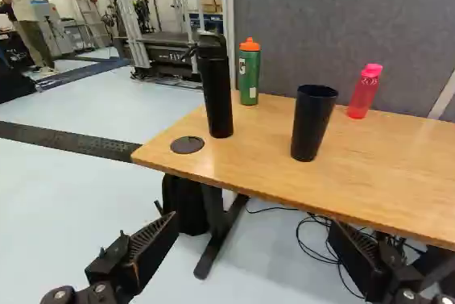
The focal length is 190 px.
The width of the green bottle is 75 mm.
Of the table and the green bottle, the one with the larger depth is the green bottle.
